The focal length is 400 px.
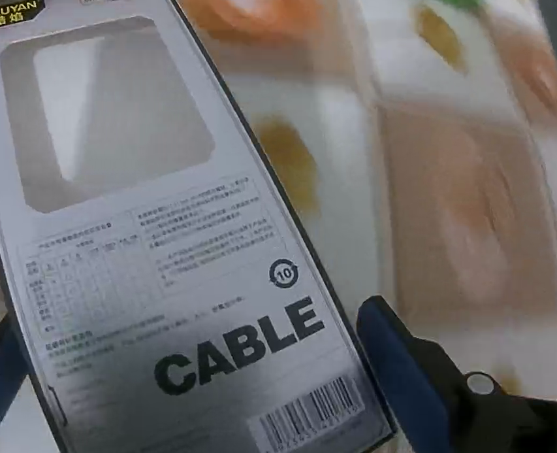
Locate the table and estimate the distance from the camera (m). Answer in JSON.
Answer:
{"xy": [460, 169], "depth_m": 0.156}

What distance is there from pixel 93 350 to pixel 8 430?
0.051m

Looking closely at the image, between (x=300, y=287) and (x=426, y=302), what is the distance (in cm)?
5.9

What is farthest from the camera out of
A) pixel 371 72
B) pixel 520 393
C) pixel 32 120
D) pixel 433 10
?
pixel 433 10

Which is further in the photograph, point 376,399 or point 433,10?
point 433,10

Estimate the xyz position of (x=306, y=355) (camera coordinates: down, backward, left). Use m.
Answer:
(0.031, -0.094, -0.008)

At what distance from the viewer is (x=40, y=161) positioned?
0.287 ft

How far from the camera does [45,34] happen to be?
98 mm

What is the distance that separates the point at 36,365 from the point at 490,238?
161mm

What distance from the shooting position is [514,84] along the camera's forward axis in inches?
7.42

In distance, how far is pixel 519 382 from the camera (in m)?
0.131

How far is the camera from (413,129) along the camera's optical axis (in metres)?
0.157

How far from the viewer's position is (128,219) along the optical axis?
3.60 inches

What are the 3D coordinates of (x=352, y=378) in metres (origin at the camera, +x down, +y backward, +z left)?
(0.038, -0.096, -0.020)

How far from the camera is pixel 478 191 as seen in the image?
15.5 centimetres

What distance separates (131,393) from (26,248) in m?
0.042

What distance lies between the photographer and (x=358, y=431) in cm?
9.2

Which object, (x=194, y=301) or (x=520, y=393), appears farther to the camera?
(x=520, y=393)
